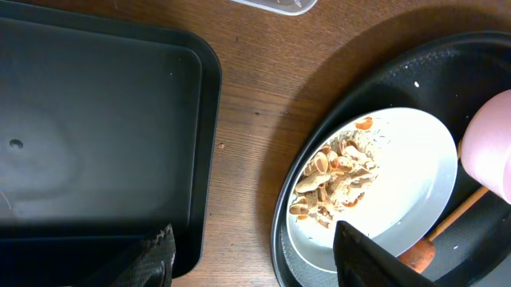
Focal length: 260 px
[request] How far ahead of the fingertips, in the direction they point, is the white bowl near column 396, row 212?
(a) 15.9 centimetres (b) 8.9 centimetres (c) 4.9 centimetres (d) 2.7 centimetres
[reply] (a) 15.9 centimetres
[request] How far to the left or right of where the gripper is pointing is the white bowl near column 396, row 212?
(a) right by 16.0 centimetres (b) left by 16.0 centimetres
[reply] (a) right by 16.0 centimetres
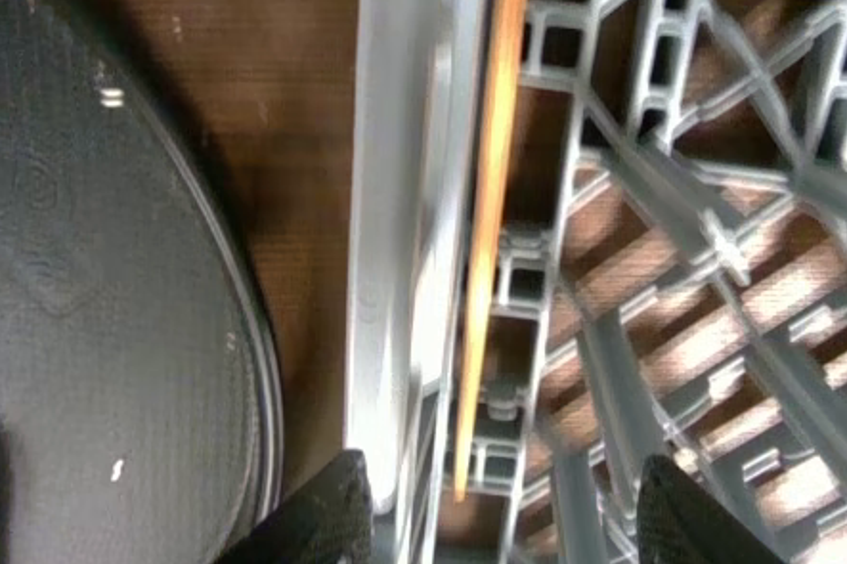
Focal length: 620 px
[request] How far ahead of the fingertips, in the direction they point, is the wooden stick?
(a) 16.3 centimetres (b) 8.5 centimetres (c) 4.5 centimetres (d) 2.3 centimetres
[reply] (b) 8.5 centimetres
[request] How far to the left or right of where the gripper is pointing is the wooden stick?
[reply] left by 0.2 centimetres
